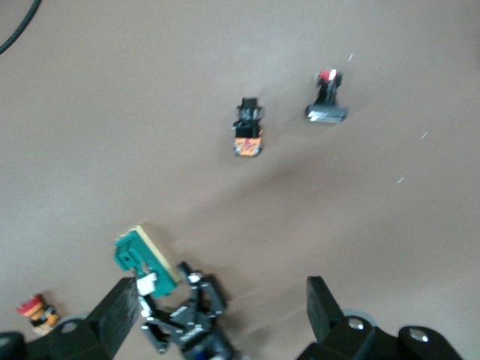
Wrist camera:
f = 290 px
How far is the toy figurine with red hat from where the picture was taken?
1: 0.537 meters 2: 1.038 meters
1
